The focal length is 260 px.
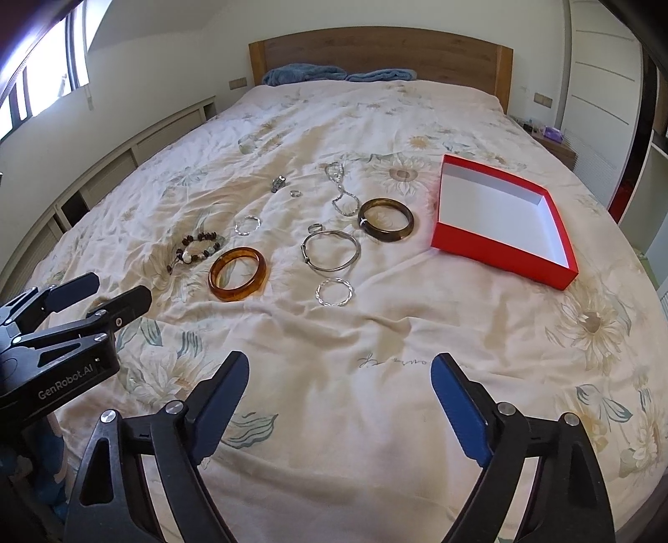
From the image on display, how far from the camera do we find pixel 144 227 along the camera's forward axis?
0.367m

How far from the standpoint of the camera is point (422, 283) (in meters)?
0.267

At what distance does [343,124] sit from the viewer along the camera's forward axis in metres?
0.645

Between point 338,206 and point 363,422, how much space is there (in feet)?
0.961

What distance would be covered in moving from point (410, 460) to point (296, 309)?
17.3 cm

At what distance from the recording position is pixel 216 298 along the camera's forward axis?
0.273 metres

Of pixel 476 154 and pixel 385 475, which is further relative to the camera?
pixel 476 154

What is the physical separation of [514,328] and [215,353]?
0.298 m

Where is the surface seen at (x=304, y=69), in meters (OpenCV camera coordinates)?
(-0.209, -1.282, 1.121)

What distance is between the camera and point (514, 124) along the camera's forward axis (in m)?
0.891

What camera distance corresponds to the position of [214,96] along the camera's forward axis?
5.243 ft

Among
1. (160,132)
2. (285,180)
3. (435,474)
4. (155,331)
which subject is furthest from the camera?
(160,132)

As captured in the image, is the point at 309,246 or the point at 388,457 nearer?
the point at 388,457

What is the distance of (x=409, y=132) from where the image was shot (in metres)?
0.585

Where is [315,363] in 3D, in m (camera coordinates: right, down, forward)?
(-0.022, 0.068, 0.218)

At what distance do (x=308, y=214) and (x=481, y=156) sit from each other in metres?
0.444

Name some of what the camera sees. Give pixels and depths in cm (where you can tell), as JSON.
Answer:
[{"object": "dark brown bangle", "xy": [386, 219]}, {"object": "thin silver bangle", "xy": [332, 251]}, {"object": "beaded bracelet", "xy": [196, 250]}, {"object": "amber bangle", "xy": [239, 273]}, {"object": "empty red box", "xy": [501, 217], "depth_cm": 33.0}, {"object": "silver chain", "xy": [344, 195]}]

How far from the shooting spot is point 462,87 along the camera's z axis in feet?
3.303
